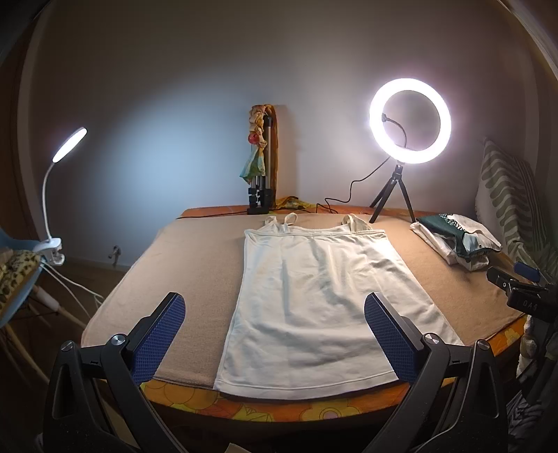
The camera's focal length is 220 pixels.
**How much distance separates the camera from the brown blanket seen at <194, 275>? I need it in centimetres.**
Its depth is about 42.7cm.

**Please report the distance between the lens and point <282, 414>. I need it in centimetres.**
Roughly 18.7cm from the viewpoint.

**Estimate the camera's range to point <419, 210>. I need it in centimetres.**
Maybe 75.5cm.

**Depth estimate for point <284, 244>, please. I need it in centimetres.**
Point <284, 244> sits about 50.6cm away.

**I need to know which is nearer the camera, point <257, 80> or point <351, 304>.**
Point <351, 304> sits closer.

**Compute the norm of the vector from point <419, 210> to the brown blanket seen at <194, 275>. I need it in centimetres.**
Somewhere around 86.9cm.

**camera to point <140, 333> distance pls
I need it in centimetres.**
It's 6.7cm away.

**I'd like the distance from the camera to point <192, 81>. I need it in centimetres.**
Roughly 55.4cm from the viewpoint.

